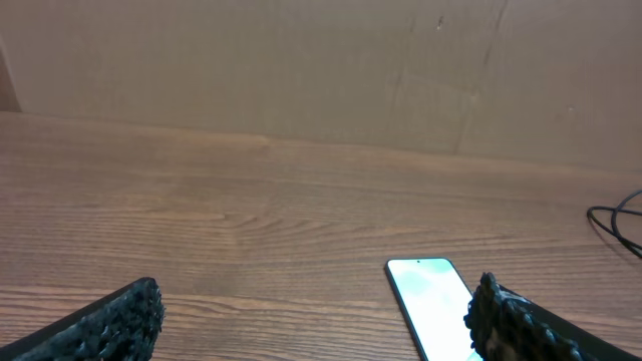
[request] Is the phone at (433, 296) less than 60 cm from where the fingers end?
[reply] yes
